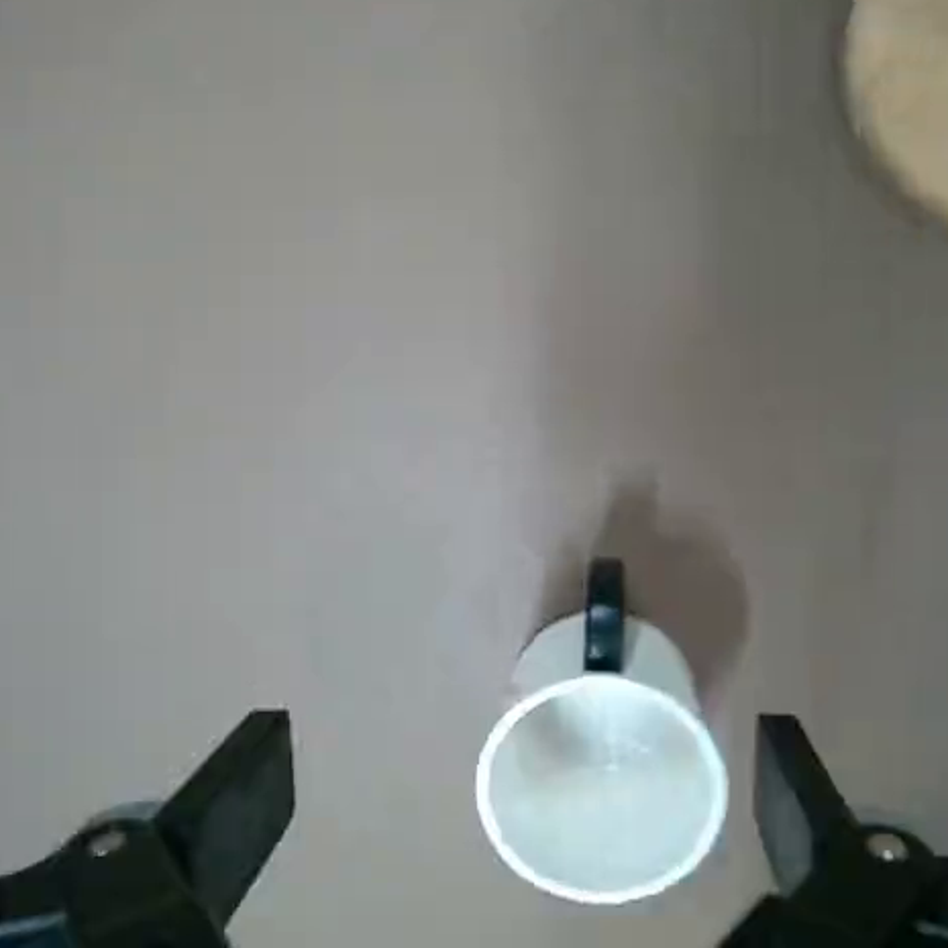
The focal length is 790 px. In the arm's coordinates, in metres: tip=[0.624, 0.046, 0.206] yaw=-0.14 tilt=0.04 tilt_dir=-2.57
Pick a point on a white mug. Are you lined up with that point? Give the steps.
White mug: pixel (604, 781)
Going straight down, the gripper lands at: (572, 514)
Gap right in the image ≈ 0.015 m
Gap up in the image ≈ -0.118 m
Image right, in the arm's axes = (cos(yaw), sin(yaw)) = (cos(-0.14), sin(-0.14)) = (0.990, -0.140)
Image up, in the arm's axes = (-sin(yaw), cos(yaw)) = (0.140, 0.990)
Move = gap right × image right + gap up × image up = 0.015 × (0.990, -0.140) + (-0.118) × (0.140, 0.990) = (-0.002, -0.119) m
Target = tip + move = (0.624, 0.046) + (-0.002, -0.119) = (0.622, -0.073) m
Length of the move = √((-0.002)² + (-0.119)²) = 0.119 m
Lined up (within 0.02 m)? 0.119 ≥ 0.02, so no
